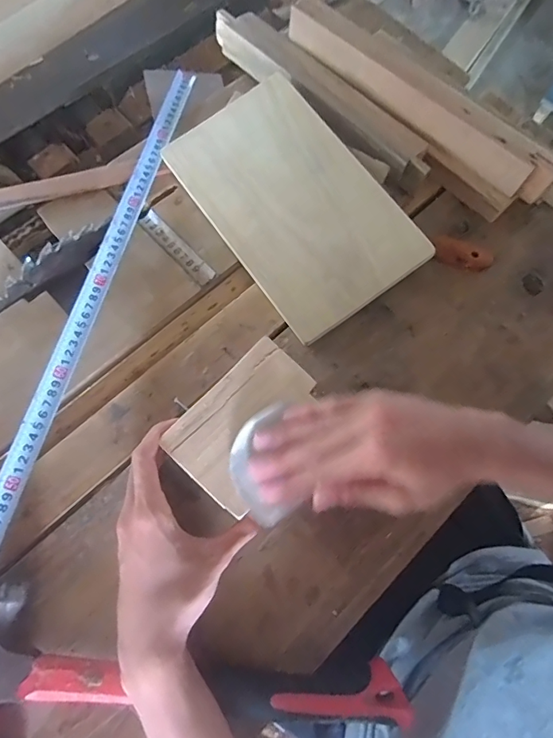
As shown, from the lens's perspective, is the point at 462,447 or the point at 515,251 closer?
the point at 462,447

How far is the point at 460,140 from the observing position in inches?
18.77

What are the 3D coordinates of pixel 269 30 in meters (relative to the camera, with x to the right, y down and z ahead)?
(-0.008, -0.400, 0.536)

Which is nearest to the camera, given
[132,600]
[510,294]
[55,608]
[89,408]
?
[132,600]

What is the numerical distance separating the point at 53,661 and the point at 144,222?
40.8 centimetres

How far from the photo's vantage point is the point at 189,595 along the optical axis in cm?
31.9

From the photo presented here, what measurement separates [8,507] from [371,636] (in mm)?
592

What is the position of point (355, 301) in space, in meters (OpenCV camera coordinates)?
(0.077, -0.066, 0.441)

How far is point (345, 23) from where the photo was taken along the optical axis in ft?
1.609

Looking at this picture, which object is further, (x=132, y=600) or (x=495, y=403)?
(x=495, y=403)

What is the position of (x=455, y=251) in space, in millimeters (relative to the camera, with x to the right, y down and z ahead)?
(190, -126, 483)

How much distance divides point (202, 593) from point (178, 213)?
0.374 m

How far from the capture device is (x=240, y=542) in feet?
1.147

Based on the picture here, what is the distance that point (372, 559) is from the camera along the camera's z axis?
1.319 ft

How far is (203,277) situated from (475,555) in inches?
17.51

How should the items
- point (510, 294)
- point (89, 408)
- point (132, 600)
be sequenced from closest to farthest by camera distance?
1. point (132, 600)
2. point (89, 408)
3. point (510, 294)

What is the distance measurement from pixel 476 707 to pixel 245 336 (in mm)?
341

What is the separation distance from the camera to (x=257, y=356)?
0.384 m

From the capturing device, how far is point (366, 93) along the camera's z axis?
511 millimetres

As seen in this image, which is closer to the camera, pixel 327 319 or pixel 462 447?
pixel 462 447

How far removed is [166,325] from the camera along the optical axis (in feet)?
1.529

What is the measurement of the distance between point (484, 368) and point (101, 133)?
0.600 m

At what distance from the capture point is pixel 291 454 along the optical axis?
33.9cm
